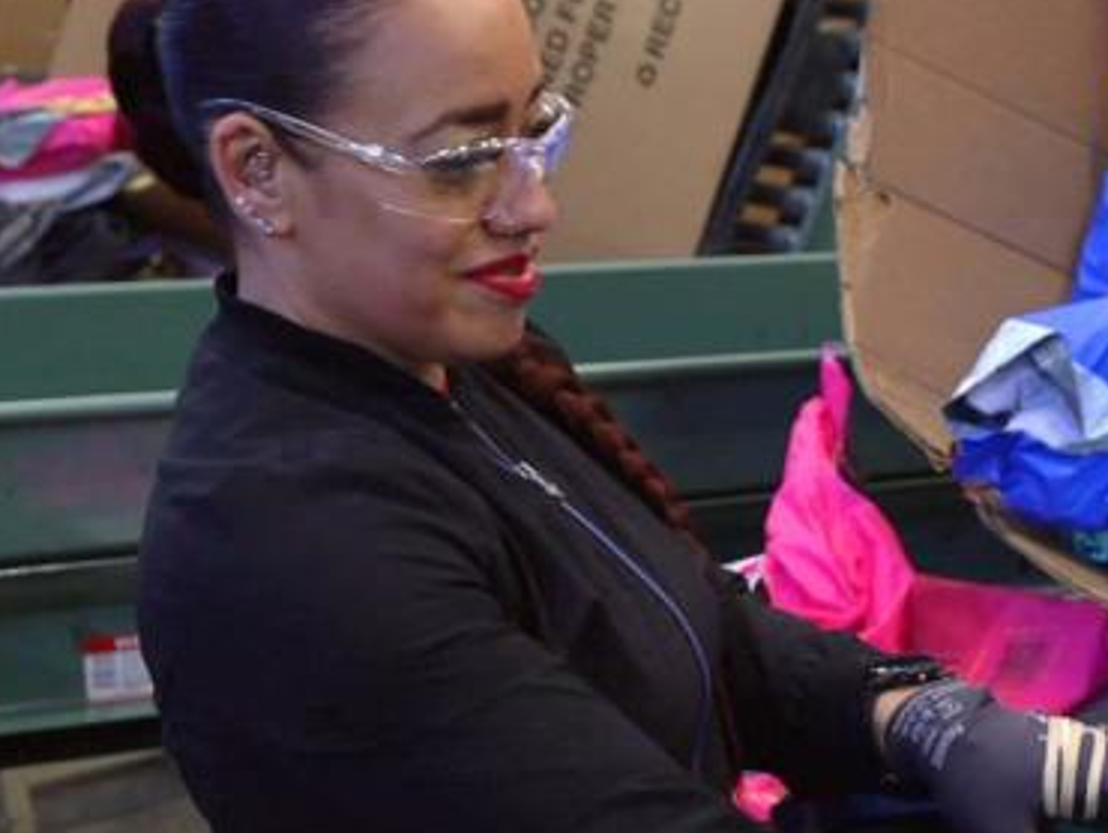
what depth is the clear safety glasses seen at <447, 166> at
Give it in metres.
Roughly 1.26 meters.
